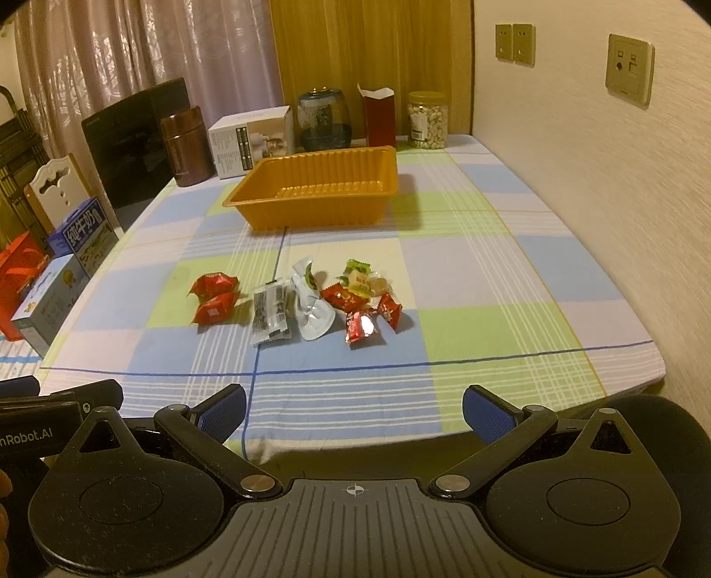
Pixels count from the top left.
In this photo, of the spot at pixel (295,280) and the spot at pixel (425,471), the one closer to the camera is the spot at pixel (425,471).
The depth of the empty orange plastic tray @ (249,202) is 46.7 cm.
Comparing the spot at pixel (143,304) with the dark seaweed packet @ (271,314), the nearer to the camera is the dark seaweed packet @ (271,314).
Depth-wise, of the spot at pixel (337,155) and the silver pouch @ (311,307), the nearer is the silver pouch @ (311,307).
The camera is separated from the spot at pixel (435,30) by 60.8 cm.
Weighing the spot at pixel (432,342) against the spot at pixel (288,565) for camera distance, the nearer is the spot at pixel (288,565).
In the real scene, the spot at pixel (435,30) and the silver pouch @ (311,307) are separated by 78.4 cm, point to point.
